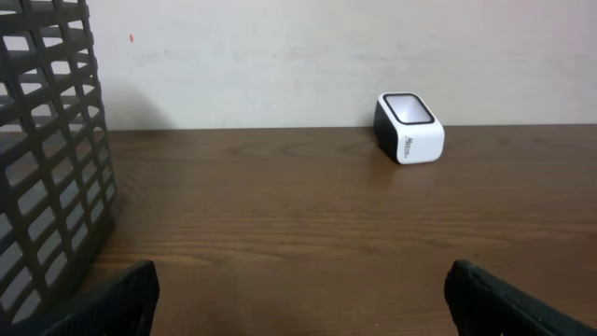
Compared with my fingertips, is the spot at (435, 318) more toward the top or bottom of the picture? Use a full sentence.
The spot at (435, 318) is nearer the bottom of the picture than the fingertips.
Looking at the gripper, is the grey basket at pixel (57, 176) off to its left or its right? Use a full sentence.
To grasp the grey basket at pixel (57, 176), the jaws have to slide left.
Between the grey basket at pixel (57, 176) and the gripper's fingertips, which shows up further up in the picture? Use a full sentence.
The grey basket at pixel (57, 176) is further up in the picture.
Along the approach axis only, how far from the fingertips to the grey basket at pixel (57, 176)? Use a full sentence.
In the gripper's forward direction, the gap from the tips to the grey basket at pixel (57, 176) measures 0.138 m.
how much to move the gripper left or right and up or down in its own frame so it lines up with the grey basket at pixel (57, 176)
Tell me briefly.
You'd move 0.192 m left and 0.037 m down.
